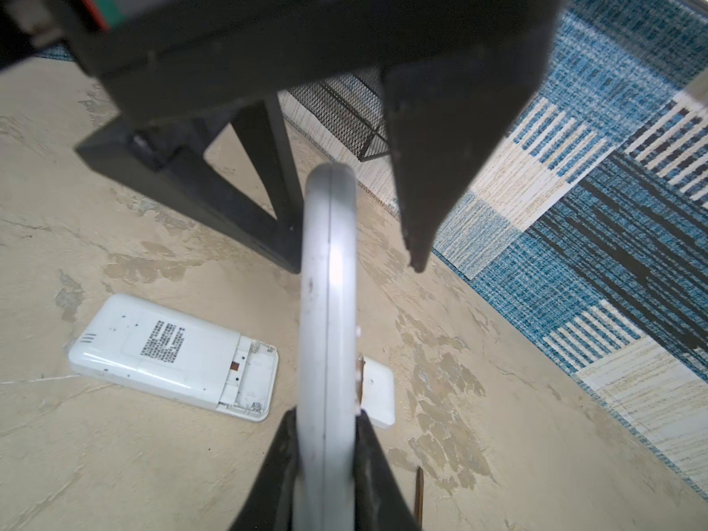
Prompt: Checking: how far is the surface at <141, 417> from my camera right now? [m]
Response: 0.174 m

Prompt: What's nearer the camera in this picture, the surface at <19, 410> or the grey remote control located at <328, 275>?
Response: the grey remote control located at <328, 275>

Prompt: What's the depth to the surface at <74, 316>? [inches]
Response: 7.3 in

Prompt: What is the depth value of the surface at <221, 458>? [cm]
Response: 18.5 cm

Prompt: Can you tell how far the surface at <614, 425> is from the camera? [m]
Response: 0.477 m

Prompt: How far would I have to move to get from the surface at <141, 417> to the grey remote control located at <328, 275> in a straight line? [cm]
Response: 17.8 cm

